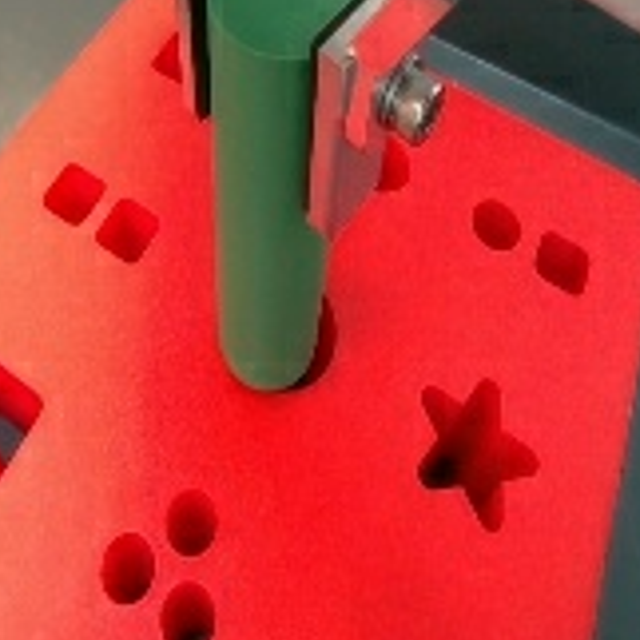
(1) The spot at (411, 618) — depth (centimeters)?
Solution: 17.8
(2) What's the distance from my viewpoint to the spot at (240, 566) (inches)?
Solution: 6.9
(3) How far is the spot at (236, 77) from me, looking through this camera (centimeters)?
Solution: 11.9
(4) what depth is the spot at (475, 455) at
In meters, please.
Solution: 0.223
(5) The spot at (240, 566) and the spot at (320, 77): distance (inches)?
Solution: 4.3
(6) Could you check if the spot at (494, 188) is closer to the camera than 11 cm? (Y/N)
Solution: N
